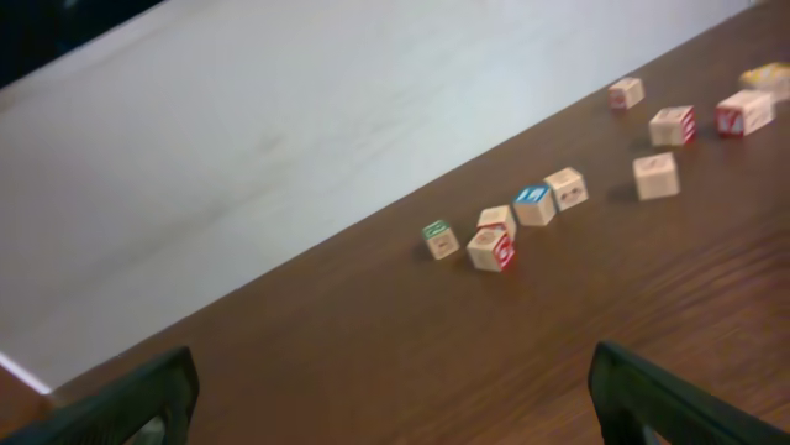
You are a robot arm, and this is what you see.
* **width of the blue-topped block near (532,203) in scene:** 43 mm
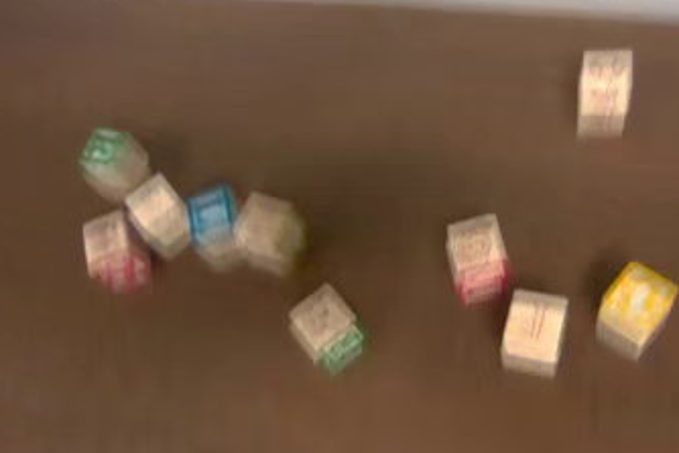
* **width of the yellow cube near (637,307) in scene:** 35 mm
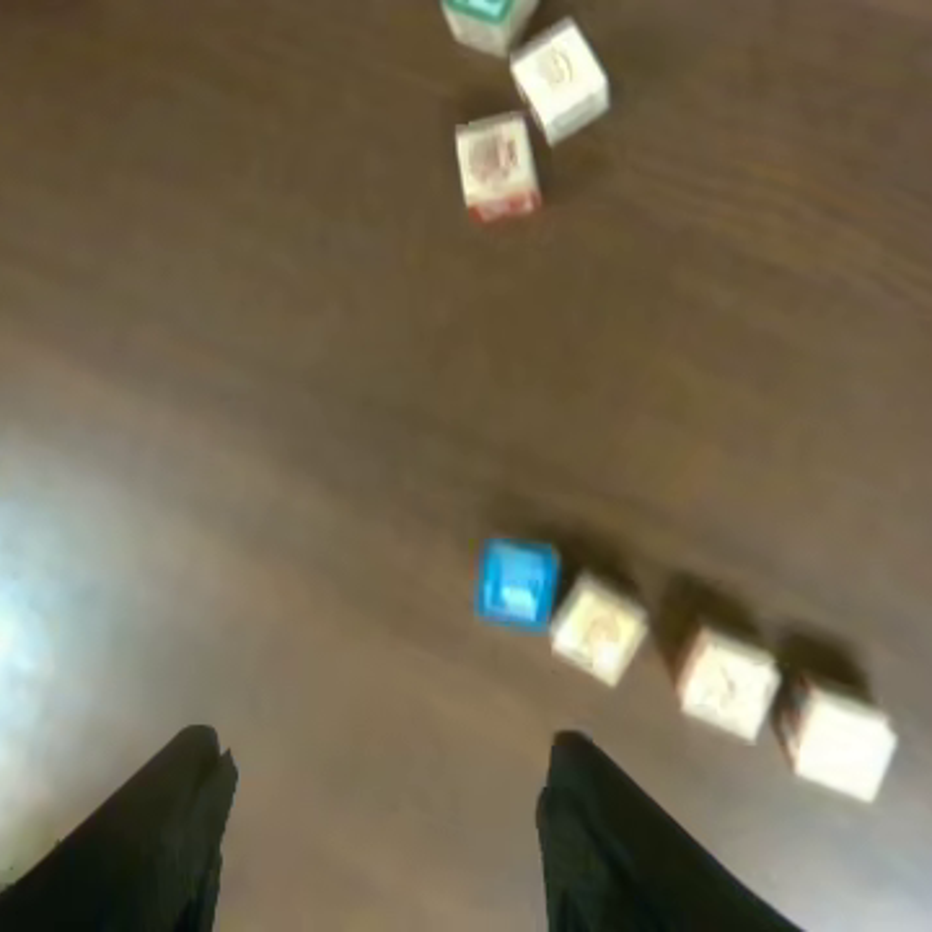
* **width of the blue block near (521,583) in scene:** 34 mm
